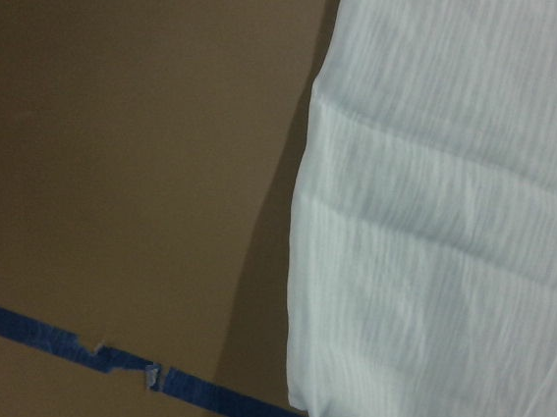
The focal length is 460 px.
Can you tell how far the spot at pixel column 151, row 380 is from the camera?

About 17.7 cm

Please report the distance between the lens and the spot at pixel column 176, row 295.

About 18.2 cm

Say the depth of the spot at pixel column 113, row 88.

About 18.5 cm

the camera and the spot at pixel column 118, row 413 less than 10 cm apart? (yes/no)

No

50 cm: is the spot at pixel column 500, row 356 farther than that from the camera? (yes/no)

No

